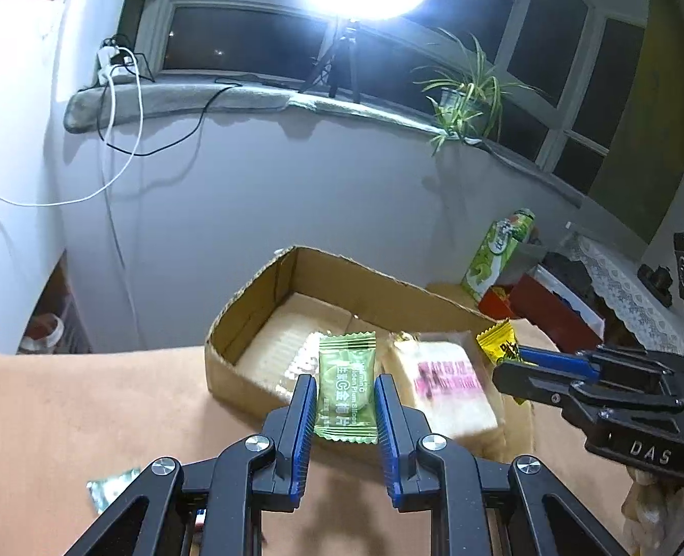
What's the distance between the pale ridged packet at pixel column 275, row 352 and the green candy at pixel column 348, row 387?
(A) 1.448 m (B) 0.173 m (C) 0.713 m (D) 0.351 m
(B)
How far does the pale ridged packet at pixel column 275, row 352 lie from the point of view of this shot?
(A) 0.272 m (B) 0.130 m (C) 0.188 m (D) 0.393 m
(A)
Between point column 411, row 159 and the green candy at pixel column 348, row 387, what's closest to the camera?
(A) the green candy at pixel column 348, row 387 (B) point column 411, row 159
(A)
What is the depth value of point column 604, row 234?
(A) 1.018 m (B) 0.532 m
(A)
Please compute the straight-line distance between the green carton at pixel column 497, row 255 and point column 411, row 159.
(A) 0.189 m (B) 0.416 m (C) 0.127 m (D) 0.280 m
(B)
Estimate the distance that separates point column 214, row 276 and point column 208, row 341.
(A) 1.015 m (B) 0.132 m (C) 0.261 m (D) 0.514 m
(D)
Find the depth of the green carton at pixel column 497, row 255.
(A) 1.622 m (B) 0.854 m
(B)
